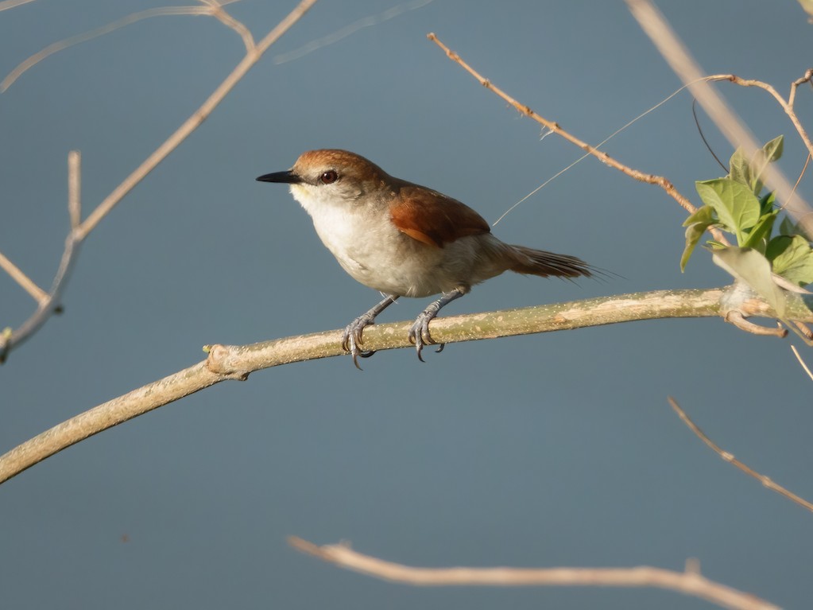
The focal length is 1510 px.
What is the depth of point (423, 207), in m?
0.586
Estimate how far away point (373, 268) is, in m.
0.581
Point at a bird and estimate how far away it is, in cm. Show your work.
Location: (406, 240)
Opposite edges: (257, 177), (594, 274)
Size in the image = √((594 − 257)² + (274 − 177)²) = 351 px
True size ≈ 13.8 cm
Distance = focal length × true size ÷ size in the image = 1510 × 13.8 ÷ 351 = 59.4 cm
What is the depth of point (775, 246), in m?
0.376
